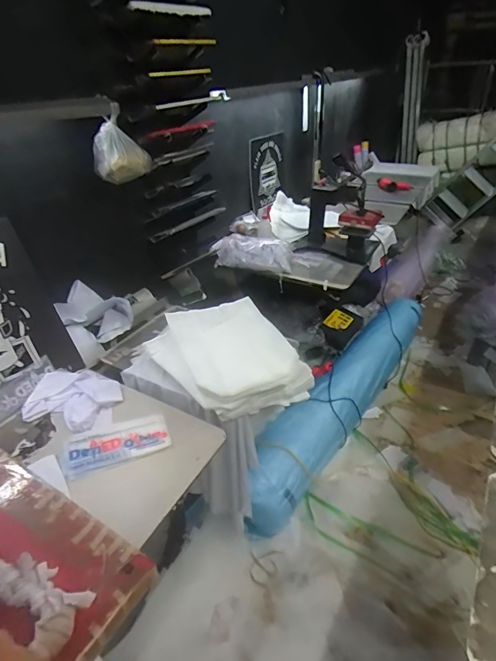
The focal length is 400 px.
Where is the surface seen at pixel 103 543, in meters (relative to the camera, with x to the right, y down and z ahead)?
(-0.232, 0.340, 0.634)

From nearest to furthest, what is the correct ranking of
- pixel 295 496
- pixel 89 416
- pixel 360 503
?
pixel 89 416 < pixel 295 496 < pixel 360 503

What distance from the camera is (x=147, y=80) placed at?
1.218 metres

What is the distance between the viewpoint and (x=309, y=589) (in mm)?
1375

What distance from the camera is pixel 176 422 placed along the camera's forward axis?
3.465 ft

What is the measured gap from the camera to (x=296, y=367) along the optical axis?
1099 millimetres

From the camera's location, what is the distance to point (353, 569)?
1.491 m

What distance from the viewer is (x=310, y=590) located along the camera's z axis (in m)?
1.372

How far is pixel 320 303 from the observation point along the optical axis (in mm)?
2476

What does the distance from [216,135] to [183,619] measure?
181.9 centimetres

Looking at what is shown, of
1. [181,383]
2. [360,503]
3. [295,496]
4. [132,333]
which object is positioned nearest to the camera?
[181,383]

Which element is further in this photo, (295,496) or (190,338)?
(295,496)

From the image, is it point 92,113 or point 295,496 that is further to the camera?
point 295,496

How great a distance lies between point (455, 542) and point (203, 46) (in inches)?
77.61

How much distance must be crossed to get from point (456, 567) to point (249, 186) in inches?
74.97

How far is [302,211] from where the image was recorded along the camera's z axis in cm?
241.2

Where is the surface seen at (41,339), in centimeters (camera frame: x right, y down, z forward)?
(-61.2, 2.7, 117.4)

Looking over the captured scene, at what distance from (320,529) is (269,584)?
28.5 cm

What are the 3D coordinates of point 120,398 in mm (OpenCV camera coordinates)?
(-363, 193, 1129)

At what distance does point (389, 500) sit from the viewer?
1.720 meters

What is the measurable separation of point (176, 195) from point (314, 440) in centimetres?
117.9

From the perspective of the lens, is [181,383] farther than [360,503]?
No

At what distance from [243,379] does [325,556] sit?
86.1 cm
